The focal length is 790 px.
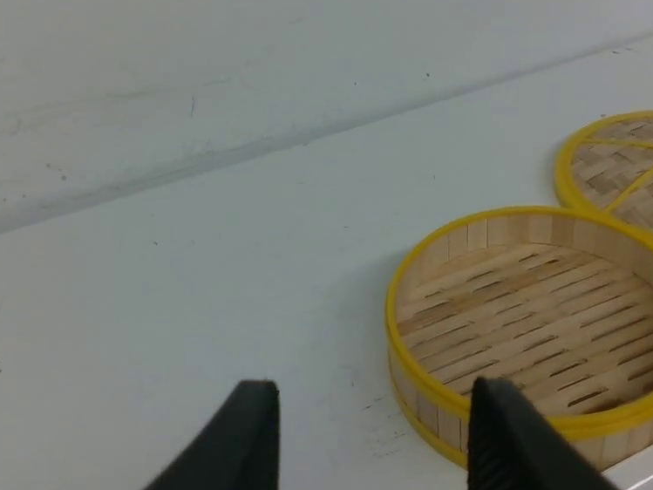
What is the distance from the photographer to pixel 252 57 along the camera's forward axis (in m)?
0.794

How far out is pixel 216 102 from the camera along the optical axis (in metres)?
0.810

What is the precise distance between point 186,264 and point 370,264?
0.569ft

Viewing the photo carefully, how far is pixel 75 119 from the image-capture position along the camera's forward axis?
2.516ft

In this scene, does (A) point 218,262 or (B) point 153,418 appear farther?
(A) point 218,262

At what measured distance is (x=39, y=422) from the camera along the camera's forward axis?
62.0cm

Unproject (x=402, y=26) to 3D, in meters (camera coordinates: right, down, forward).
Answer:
(0.081, -0.234, 0.837)

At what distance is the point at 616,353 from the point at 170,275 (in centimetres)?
39.2

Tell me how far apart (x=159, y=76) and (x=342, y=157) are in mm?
206

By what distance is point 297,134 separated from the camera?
87.3 cm

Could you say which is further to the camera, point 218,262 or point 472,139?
point 472,139

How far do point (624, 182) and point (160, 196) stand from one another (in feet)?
1.502

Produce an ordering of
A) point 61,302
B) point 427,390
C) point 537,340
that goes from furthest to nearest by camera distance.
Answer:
point 61,302 > point 537,340 > point 427,390

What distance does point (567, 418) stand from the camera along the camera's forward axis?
49.0 cm

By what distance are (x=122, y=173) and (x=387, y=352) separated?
1.256ft

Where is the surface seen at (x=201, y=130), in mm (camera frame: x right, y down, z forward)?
(-130, -120, 824)

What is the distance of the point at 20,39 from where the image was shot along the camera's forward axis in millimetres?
702

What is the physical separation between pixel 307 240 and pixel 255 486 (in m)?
0.627

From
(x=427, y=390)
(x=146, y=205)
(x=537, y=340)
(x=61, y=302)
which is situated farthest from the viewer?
(x=146, y=205)

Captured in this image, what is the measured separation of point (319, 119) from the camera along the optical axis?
2.856ft

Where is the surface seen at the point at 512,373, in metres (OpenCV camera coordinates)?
(0.134, 0.093, 0.569)

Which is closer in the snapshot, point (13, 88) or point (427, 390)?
point (427, 390)

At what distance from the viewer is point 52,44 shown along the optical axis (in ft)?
2.348
